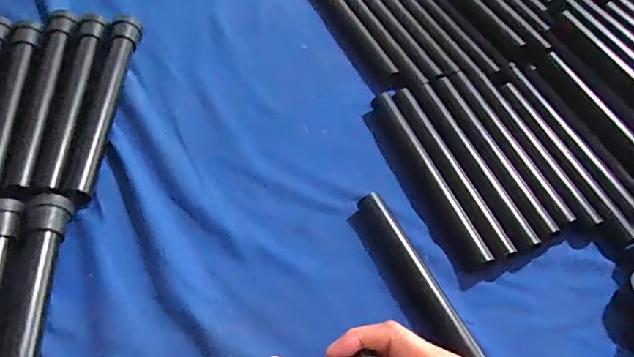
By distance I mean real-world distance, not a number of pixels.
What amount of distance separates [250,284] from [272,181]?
4.36 inches

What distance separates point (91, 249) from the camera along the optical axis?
1.316 ft

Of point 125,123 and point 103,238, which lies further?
point 125,123

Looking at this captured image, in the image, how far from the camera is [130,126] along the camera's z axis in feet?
1.590

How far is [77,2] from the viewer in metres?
0.590

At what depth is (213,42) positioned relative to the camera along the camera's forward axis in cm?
57.6

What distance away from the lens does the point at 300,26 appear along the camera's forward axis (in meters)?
0.608

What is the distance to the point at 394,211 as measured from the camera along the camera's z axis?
0.454m

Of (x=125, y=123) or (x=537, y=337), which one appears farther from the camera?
(x=125, y=123)

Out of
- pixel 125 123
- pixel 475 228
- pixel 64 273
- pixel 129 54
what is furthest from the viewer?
pixel 129 54

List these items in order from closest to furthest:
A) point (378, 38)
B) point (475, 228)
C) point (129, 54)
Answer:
point (475, 228), point (129, 54), point (378, 38)

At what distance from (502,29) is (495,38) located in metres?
0.016

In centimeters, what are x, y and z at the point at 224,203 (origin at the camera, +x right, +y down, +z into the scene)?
(-8.9, 2.4, 44.6)

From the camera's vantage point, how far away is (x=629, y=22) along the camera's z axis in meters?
0.587

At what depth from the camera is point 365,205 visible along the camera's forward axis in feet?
1.481

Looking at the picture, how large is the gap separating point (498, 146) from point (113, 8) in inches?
19.70

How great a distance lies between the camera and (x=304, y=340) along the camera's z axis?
1.249 feet

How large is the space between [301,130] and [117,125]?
19.2cm

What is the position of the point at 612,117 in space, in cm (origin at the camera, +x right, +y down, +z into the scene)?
(32.4, -6.7, 51.0)

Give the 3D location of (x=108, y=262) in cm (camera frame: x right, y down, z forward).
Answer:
(-17.7, 7.2, 39.5)

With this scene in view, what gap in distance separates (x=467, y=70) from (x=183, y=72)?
0.339m

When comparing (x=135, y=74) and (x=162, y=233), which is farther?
(x=135, y=74)

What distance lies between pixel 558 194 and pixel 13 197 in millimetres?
509
